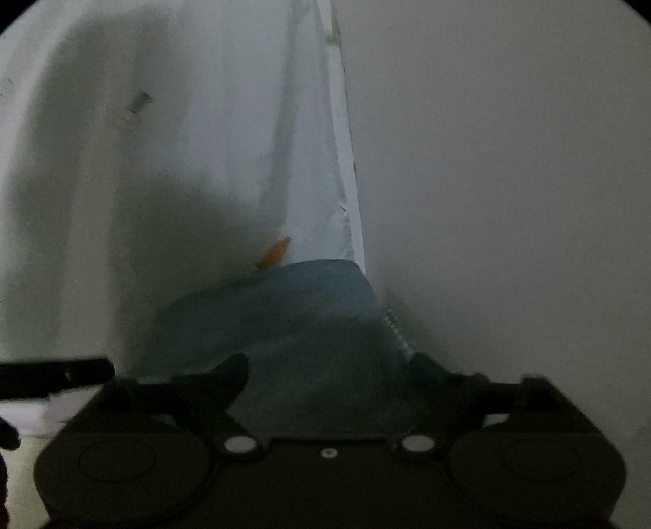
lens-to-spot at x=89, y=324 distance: 11.5 in
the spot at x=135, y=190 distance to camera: 11.5 in
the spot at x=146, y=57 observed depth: 9.8 in
